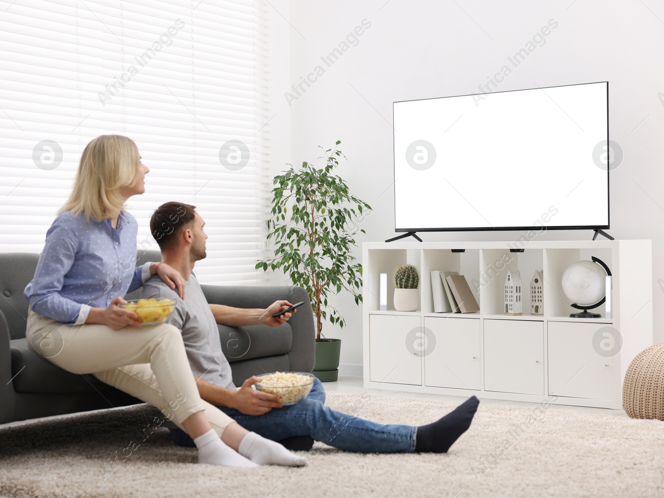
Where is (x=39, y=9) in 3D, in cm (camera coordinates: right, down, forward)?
(-143, -117, 348)

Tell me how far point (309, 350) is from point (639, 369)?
1.34 m

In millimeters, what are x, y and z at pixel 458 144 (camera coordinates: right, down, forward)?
(694, -573, 3904)

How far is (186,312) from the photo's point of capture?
7.45 feet

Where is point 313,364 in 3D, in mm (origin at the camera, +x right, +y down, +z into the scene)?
(-81, 501, 3078)

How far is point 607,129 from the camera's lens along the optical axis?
11.6ft

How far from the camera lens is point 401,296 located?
12.9ft

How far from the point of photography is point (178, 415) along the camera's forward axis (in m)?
2.03

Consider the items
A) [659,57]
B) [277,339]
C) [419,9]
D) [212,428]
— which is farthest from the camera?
[419,9]

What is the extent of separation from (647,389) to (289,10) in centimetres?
350

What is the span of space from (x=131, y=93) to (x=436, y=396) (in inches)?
92.6

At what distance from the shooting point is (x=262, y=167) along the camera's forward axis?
188 inches

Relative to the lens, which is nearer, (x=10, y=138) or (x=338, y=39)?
(x=10, y=138)

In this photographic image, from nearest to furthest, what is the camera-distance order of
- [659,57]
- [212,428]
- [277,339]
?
[212,428]
[277,339]
[659,57]

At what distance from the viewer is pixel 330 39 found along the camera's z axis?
15.8 ft

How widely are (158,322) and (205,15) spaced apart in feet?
9.58

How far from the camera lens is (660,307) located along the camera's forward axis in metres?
3.67

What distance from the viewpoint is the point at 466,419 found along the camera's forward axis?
6.78ft

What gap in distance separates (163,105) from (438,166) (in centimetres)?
163

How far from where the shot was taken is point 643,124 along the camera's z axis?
3732 millimetres

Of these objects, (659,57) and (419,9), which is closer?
(659,57)

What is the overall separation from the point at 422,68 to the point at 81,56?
2.00m

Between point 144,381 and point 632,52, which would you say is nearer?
point 144,381
